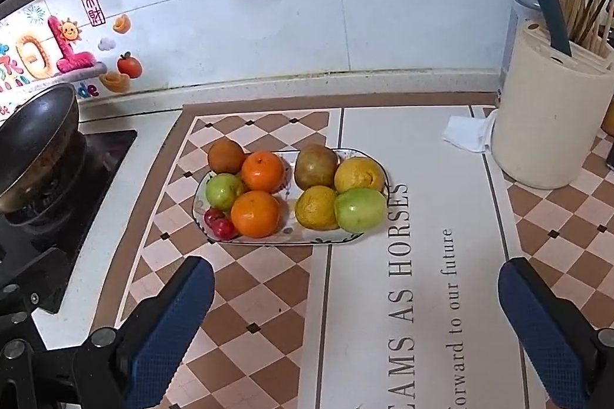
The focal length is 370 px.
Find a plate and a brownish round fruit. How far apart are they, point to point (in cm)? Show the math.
Plate: pixel (290, 235), depth ≈ 45.9 cm
Brownish round fruit: pixel (225, 158), depth ≈ 48.9 cm
Difference across the image ≈ 14.1 cm
Depth difference = 48.9 - 45.9 = 3.0 cm
Straight-line distance = sqrt(difference across the image^2 + depth difference^2) = sqrt(14.1^2 + 3.0^2) = 14.4 cm
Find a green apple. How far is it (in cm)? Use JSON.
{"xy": [225, 187], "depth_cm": 46.2}
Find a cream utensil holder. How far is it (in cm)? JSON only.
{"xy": [555, 96], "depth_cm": 38.4}
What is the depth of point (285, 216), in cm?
48.6
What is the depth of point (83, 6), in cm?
50.7
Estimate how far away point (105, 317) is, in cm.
38.8
